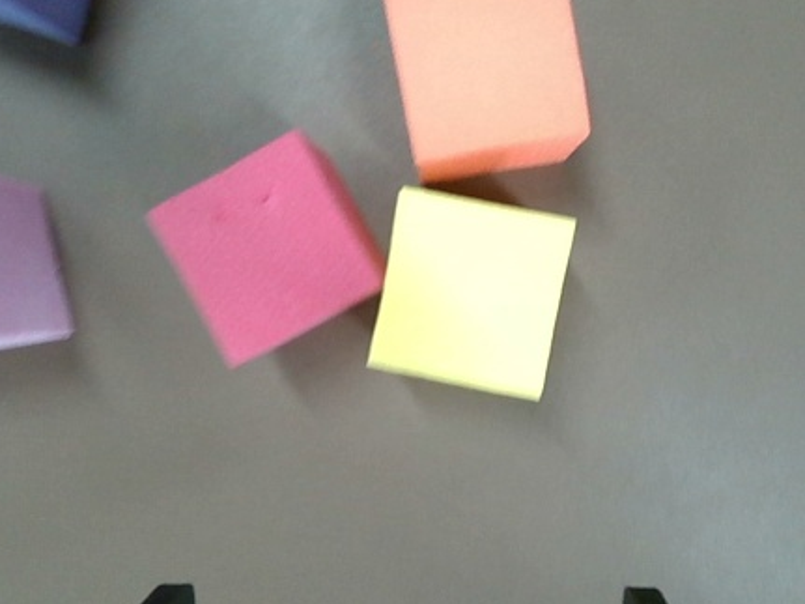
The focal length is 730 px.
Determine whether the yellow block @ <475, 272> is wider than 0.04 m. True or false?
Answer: true
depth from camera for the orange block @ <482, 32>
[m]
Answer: Roughly 0.238 m.
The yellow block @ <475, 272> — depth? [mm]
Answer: Looks like 244 mm.
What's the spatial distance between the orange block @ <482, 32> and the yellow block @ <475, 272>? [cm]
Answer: They're about 7.9 cm apart.
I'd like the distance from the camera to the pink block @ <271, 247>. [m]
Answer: Somewhere near 0.245 m.
